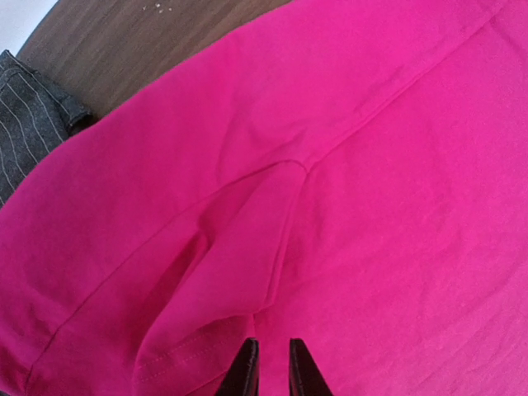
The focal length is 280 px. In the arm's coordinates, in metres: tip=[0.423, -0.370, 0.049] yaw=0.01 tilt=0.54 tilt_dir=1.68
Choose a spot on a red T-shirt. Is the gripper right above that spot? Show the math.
Red T-shirt: pixel (346, 189)
Where the gripper would land: (278, 322)
Error right in the picture: about 0.033 m
Error up in the picture: about 0.066 m
Picture right, in the arm's axes = (cos(yaw), sin(yaw)) = (cos(0.01), sin(0.01)) = (1.000, 0.010)
Picture up, in the arm's axes = (-sin(yaw), cos(yaw)) = (-0.010, 1.000)
Move = error right * picture right + error up * picture up = 0.033 * (1.000, 0.010) + 0.066 * (-0.010, 1.000) = (0.032, 0.066) m
Target = tip + move = (0.423, -0.370) + (0.032, 0.066) = (0.455, -0.304) m
Length of the move = sqrt(0.032^2 + 0.066^2) = 0.073 m
Lined up (within 0.02 m)? 0.073 >= 0.02, so no
